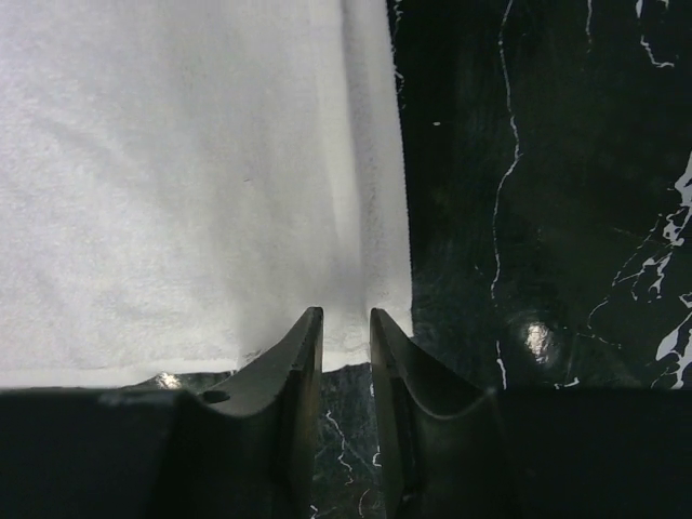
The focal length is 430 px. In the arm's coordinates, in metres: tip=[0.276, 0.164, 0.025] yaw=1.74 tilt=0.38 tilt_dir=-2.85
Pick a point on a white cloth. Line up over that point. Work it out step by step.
White cloth: at (202, 162)
Where the gripper would land: (347, 294)
Gap right in the image ≈ -0.047 m
Gap up in the image ≈ 0.052 m
Image right, in the arm's axes = (cos(yaw), sin(yaw)) = (cos(1.74), sin(1.74)) = (-0.168, 0.986)
Image up, in the arm's axes = (-sin(yaw), cos(yaw)) = (-0.986, -0.168)
Move = gap right × image right + gap up × image up = -0.047 × (-0.168, 0.986) + 0.052 × (-0.986, -0.168) = (-0.043, -0.055) m
New position = tip + move = (0.276, 0.164) + (-0.043, -0.055) = (0.233, 0.109) m
Distance to move = √((-0.043)² + (-0.055)²) = 0.070 m
Lined up before moving (within 0.02 m)? 0.070 ≥ 0.02, so no
